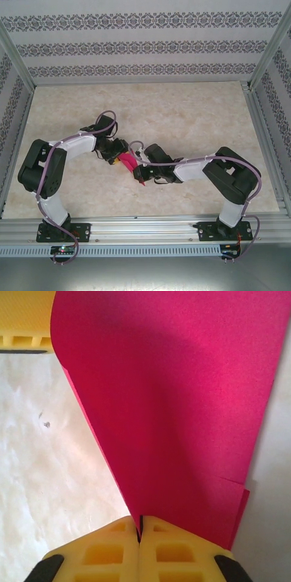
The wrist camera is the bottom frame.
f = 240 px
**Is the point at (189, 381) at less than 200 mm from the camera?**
yes

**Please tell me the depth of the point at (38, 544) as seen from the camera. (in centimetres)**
Approximately 13.6 cm.

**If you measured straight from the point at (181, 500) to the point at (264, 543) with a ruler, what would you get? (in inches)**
It's about 1.2 in.

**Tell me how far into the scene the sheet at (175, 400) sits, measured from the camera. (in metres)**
That's 0.092 m.

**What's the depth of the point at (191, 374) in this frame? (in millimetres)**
It's 91 mm away.

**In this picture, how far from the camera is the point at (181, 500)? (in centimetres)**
It's about 8.7 cm away.

